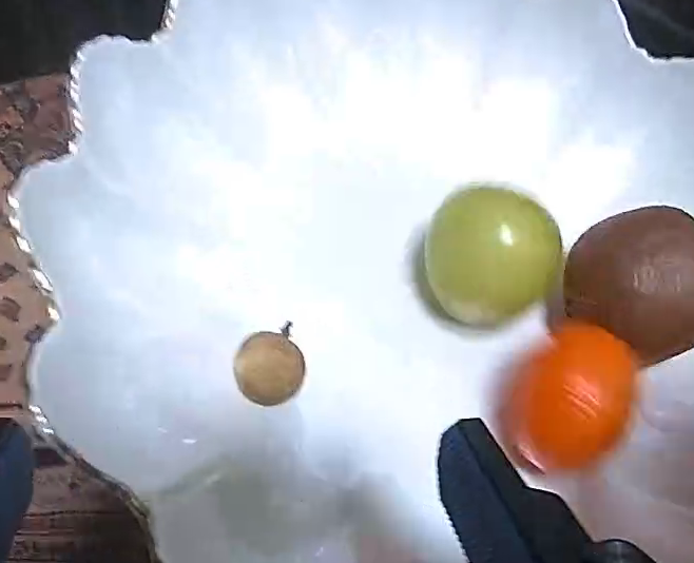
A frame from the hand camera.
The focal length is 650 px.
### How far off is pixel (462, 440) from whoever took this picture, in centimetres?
10.8 cm.

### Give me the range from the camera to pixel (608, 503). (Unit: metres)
0.203 m.

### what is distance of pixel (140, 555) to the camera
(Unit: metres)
0.183 m.

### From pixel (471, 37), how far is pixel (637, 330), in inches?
5.8 in.

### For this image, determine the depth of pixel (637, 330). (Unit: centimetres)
20.3 cm.

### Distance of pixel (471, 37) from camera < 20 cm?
No.

